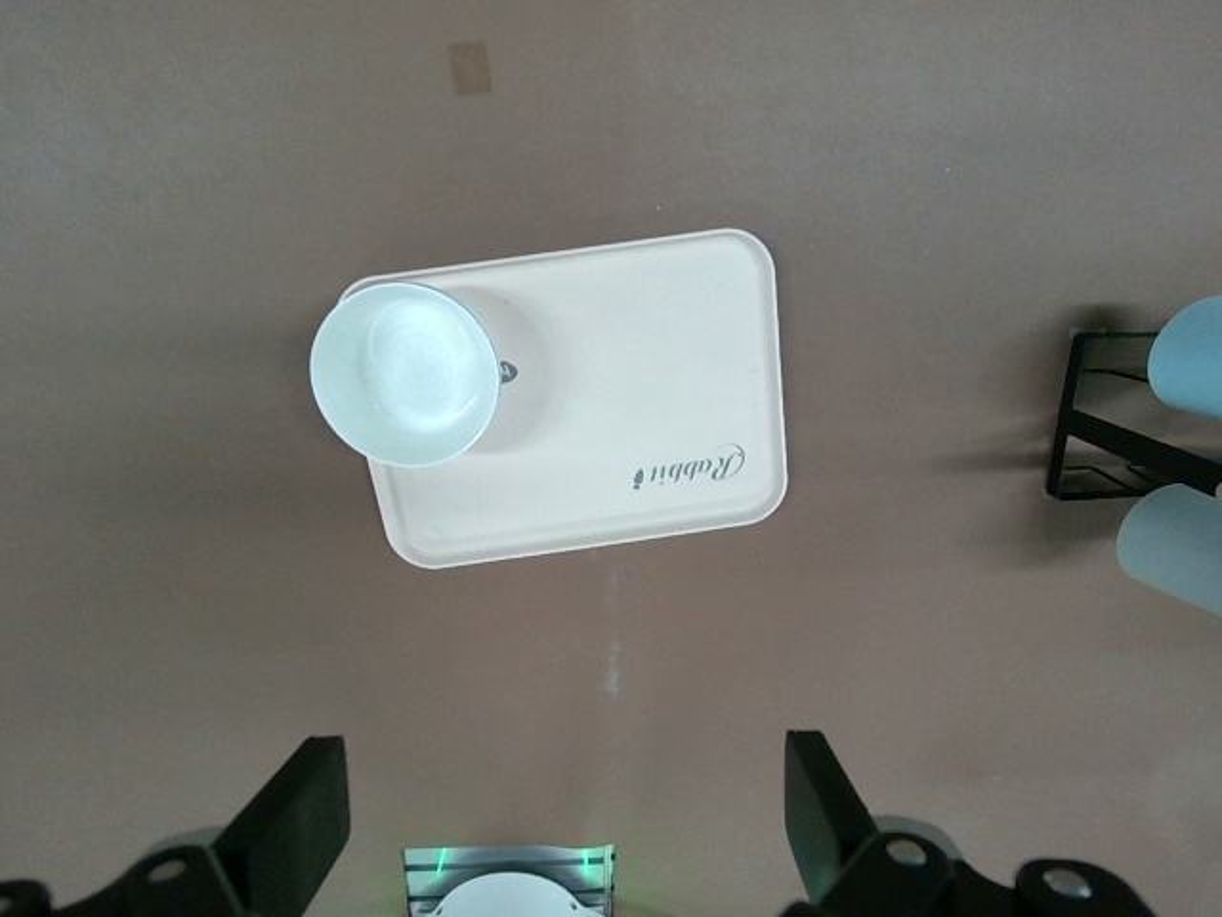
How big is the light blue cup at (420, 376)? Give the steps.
True size ≈ 11.8 cm
Endpoints: (312, 359), (496, 389)
Size in the image = √((496 - 312)² + (389 - 359)²) = 186 px
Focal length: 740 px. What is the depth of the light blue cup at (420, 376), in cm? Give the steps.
Distance from the camera = focal length · true size / size in the image = 740 · 11.8 / 186 = 46.9 cm
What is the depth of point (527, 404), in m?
0.540
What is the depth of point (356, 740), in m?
0.623
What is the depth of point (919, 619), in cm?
62.0
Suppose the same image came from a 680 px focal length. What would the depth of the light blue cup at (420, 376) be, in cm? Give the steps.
Distance from the camera = focal length · true size / size in the image = 680 · 11.8 / 186 = 43.1 cm
